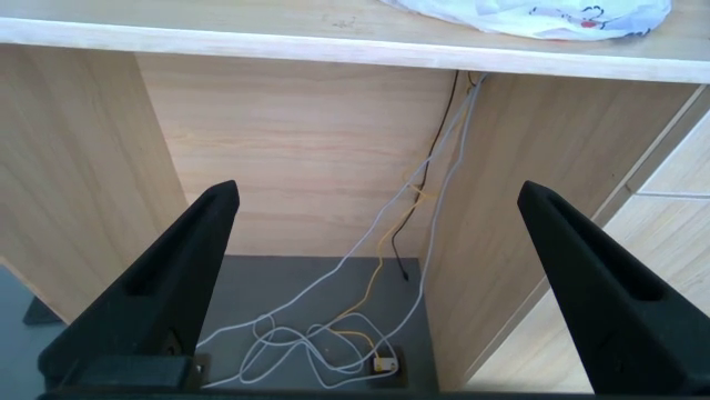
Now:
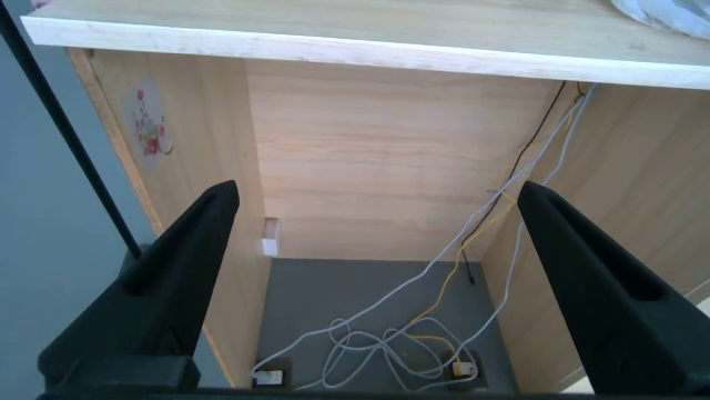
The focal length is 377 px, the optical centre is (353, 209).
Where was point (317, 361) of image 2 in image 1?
[238, 355]
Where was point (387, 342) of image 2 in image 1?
[309, 338]
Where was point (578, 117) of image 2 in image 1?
[474, 109]
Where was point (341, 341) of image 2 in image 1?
[263, 337]
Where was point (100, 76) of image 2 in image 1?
out of view
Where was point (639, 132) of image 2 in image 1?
[512, 123]
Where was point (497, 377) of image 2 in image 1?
[417, 371]
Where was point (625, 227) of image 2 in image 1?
[503, 218]
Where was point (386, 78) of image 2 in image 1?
[279, 72]
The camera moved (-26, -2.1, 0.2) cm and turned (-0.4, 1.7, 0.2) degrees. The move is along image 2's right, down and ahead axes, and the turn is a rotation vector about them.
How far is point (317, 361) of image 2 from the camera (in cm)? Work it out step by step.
Same point in image 1: (238, 355)
Lens distortion: small
With the camera's turn undone = (238, 355) rotated by (0.4, -1.7, -0.2) degrees = (226, 354)
Disparity in x = 226 − 317 = -91 px
Pixels from centre = 226 − 353 = -127 px
Depth = (focal length × move right − pixels from centre × move ahead) ÷ disparity = (377 × (-26) − (-127) × 0.2) ÷ (-91) = (-9802 − (-25.4)) ÷ (-91) = -9776.6 ÷ (-91) = 107.4 cm
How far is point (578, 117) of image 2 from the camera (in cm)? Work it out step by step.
Same point in image 1: (474, 109)
Lens distortion: small
With the camera's turn undone = (474, 109) rotated by (0.4, -1.7, -0.2) degrees = (462, 107)
Disparity in x = 462 − 578 = -116 px
Pixels from centre = 462 − 353 = 109 px
Depth = (focal length × move right − pixels from centre × move ahead) ÷ disparity = (377 × (-26) − 109 × 0.2) ÷ (-116) = (-9802 − 21.8) ÷ (-116) = -9823.8 ÷ (-116) = 84.7 cm
